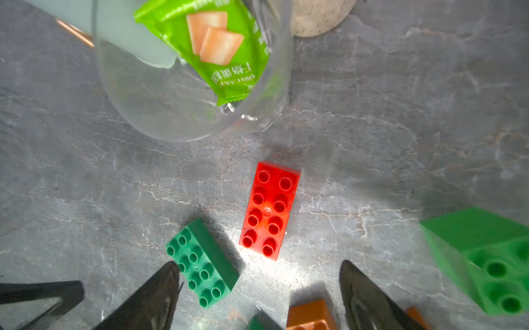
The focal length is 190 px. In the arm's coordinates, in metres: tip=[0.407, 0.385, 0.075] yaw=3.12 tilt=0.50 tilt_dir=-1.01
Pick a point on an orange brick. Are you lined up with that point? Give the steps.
Orange brick: pixel (309, 316)
Where the gripper would land: (276, 236)
Offset right in the picture ≈ 0.024 m
Offset up in the picture ≈ -0.057 m
Picture right, in the arm's axes = (cos(yaw), sin(yaw)) = (cos(3.12), sin(3.12)) = (-1.000, 0.022)
Picture up, in the arm's axes = (-sin(yaw), cos(yaw)) = (-0.022, -1.000)
Move = offset right * picture right + offset up * picture up = 0.024 * (-1.000, 0.022) + (-0.057) * (-0.022, -1.000) = (-0.023, 0.058) m
Goal = tip + move = (0.407, 0.385) + (-0.023, 0.058) = (0.384, 0.443) m
Distance to move = sqrt((-0.023)^2 + 0.058^2) = 0.062 m
Lined up (within 0.02 m)? 0.062 >= 0.02, so no
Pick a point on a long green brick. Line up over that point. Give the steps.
Long green brick: pixel (208, 271)
Where the gripper would land: (276, 236)
Offset right in the picture ≈ -0.056 m
Offset up in the picture ≈ -0.034 m
Picture right, in the arm's axes = (cos(yaw), sin(yaw)) = (cos(3.12), sin(3.12)) = (-1.000, 0.022)
Picture up, in the arm's axes = (-sin(yaw), cos(yaw)) = (-0.022, -1.000)
Move = offset right * picture right + offset up * picture up = -0.056 * (-1.000, 0.022) + (-0.034) * (-0.022, -1.000) = (0.057, 0.033) m
Goal = tip + move = (0.407, 0.385) + (0.057, 0.033) = (0.464, 0.418) m
Distance to move = sqrt(0.057^2 + 0.033^2) = 0.066 m
Already lined up (within 0.02 m)? 0.066 >= 0.02, so no
